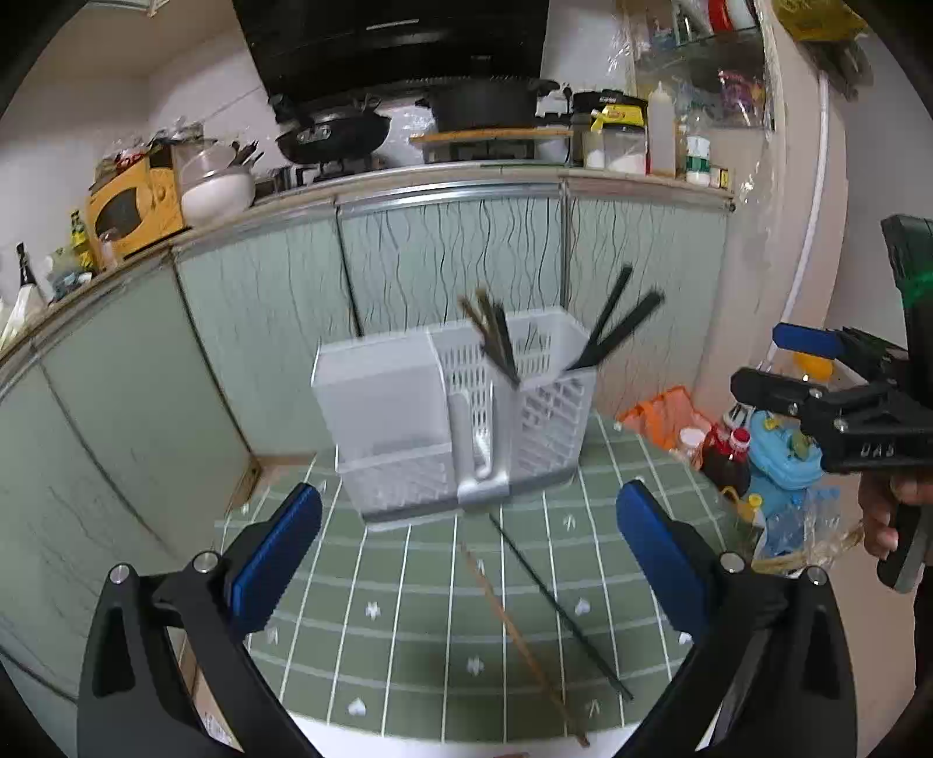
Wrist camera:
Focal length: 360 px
the depth move for the white slotted utensil holder at (471, 441) to reach the pot at (465, 104), relative to the camera, is farther
The vertical direction in the picture that takes the pot at (465, 104) to the white slotted utensil holder at (471, 441) is down.
